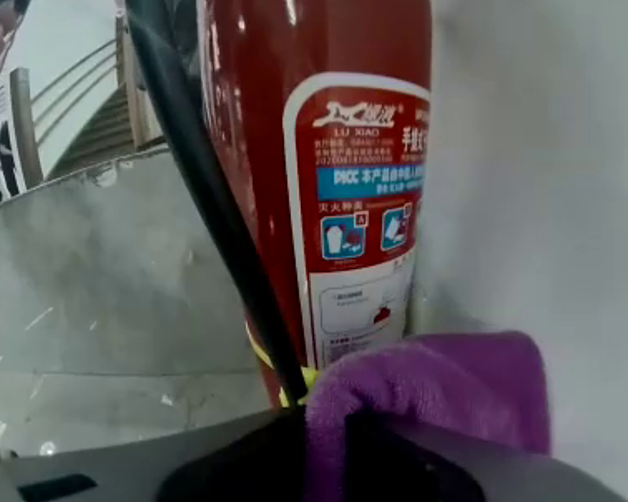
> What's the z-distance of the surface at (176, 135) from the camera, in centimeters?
The camera is 8.5 centimeters from the surface at (176, 135).
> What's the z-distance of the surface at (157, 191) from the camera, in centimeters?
The camera is 21.4 centimeters from the surface at (157, 191).
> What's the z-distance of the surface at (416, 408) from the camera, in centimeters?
The camera is 8.2 centimeters from the surface at (416, 408).
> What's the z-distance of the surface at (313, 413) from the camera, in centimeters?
The camera is 8.7 centimeters from the surface at (313, 413).
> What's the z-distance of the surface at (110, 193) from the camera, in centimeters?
The camera is 21.0 centimeters from the surface at (110, 193).
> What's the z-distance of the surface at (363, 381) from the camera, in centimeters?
The camera is 8.9 centimeters from the surface at (363, 381).
